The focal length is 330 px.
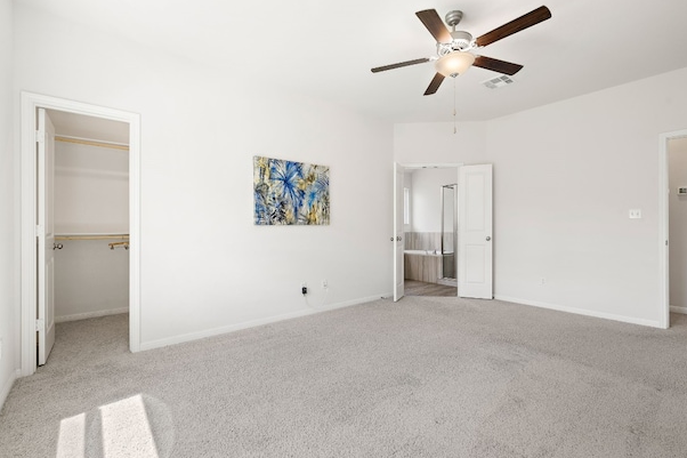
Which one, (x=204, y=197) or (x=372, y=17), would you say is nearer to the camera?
(x=372, y=17)

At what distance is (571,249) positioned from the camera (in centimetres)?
426

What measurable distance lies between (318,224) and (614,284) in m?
3.65

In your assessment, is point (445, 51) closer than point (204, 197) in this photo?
Yes

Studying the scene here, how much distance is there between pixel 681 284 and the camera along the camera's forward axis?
13.9 feet

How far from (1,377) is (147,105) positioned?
7.43ft

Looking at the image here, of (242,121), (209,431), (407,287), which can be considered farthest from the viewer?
(407,287)

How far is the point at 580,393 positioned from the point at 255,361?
2.34m

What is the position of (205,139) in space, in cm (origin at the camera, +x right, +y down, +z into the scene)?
(-137, -89, 330)

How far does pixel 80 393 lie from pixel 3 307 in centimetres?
75

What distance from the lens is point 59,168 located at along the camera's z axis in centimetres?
384

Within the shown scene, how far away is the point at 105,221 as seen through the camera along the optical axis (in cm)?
412

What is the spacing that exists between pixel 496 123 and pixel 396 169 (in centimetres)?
173

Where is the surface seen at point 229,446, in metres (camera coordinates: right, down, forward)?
(-0.57, 1.09, 1.65)

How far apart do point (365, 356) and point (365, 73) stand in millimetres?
2822

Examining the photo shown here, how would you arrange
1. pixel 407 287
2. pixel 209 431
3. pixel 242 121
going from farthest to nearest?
pixel 407 287 → pixel 242 121 → pixel 209 431

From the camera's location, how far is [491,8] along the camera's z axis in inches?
96.0

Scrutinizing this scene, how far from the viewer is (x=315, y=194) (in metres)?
4.15

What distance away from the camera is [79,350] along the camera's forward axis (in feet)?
9.57

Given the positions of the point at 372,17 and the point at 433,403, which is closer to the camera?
the point at 433,403

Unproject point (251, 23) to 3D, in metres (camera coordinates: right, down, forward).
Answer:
(-0.74, -1.66, 2.66)

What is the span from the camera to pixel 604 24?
104 inches

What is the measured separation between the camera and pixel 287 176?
3.89 metres
